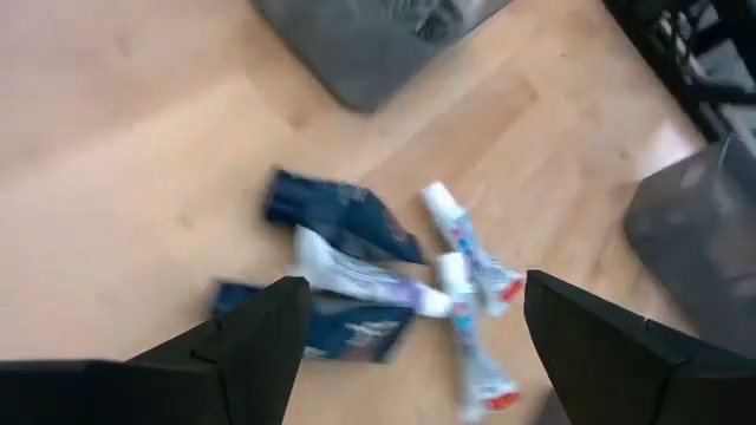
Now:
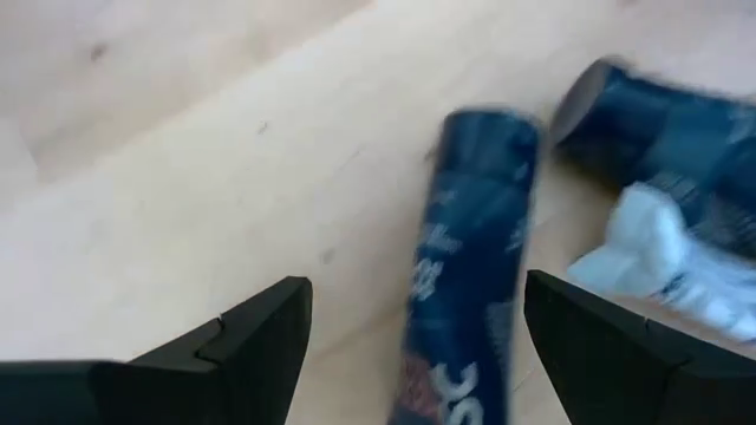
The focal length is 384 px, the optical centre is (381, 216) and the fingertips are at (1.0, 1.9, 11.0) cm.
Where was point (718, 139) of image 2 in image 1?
[336, 202]
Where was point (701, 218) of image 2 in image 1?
[341, 243]
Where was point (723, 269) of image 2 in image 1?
[356, 267]
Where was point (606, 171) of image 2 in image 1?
[284, 223]
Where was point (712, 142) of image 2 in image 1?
[333, 204]
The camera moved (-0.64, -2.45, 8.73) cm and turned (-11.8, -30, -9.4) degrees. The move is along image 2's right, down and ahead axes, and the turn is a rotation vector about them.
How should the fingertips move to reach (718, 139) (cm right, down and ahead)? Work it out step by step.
In image 1: (336, 202)
Lens distortion: small
Corrected for the turn = (336, 202) rotated by (11.8, 30, 9.4) degrees = (559, 125)
Parallax in x = 559 - 718 = -159 px
Pixels from centre = 559 - 381 = 178 px
Depth = (focal length · move right - pixels from centre · move ahead) / parallax = (384 · (-0.64) - 178 · 8.73) / (-159) = (-245.76 - 1553.94) / (-159) = -1799.7 / (-159) = 11.3 cm
Right of the camera ≈ 10.1 cm
Down from the camera ≈ -2.3 cm
Offset = (right, down, depth) - fingertips = (10.1, -2.3, 11.3) - (1.0, 1.9, 11.0) = (9.1, -4.2, 0.3) cm
Would closing now pinch that exact spot? no
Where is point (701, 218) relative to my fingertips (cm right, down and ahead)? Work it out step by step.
In image 1: (341, 243)
Lens distortion: small
Corrected for the turn = (341, 243) rotated by (11.8, 30, 9.4) degrees = (555, 171)
Parallax in x = 555 - 701 = -146 px
Pixels from centre = 555 - 381 = 174 px
Depth = (focal length · move right - pixels from centre · move ahead) / parallax = (384 · (-0.64) - 174 · 8.73) / (-146) = (-245.76 - 1519.02) / (-146) = -1764.78 / (-146) = 12.1 cm
Right of the camera = (x - centre x) · depth / focal length = (701 - 381) · 12.1 / 384 = 10.1 cm
Down from the camera = (y - centre y) · depth / focal length = (218 - 216) · 12.1 / 384 = 0.1 cm
Offset = (right, down, depth) - fingertips = (10.1, 0.1, 12.1) - (1.0, 1.9, 11.0) = (9.1, -1.8, 1.1) cm
Would closing now pinch that exact spot? no
